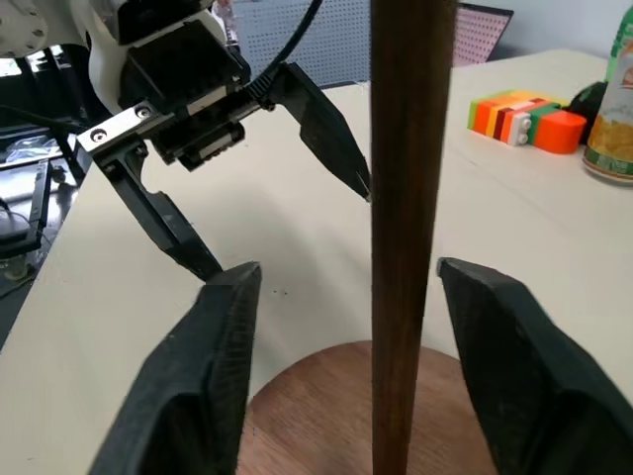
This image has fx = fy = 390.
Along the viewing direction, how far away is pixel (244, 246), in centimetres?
It's 29.5 centimetres away.
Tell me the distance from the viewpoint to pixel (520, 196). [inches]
The camera is 13.0 inches from pixel (520, 196).
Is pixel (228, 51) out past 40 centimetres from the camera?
nope
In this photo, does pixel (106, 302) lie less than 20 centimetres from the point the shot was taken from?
nope
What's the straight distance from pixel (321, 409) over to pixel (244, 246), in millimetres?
Estimated: 149 millimetres.
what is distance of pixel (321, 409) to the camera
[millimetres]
Pixel (321, 409) sits about 176 millimetres away.
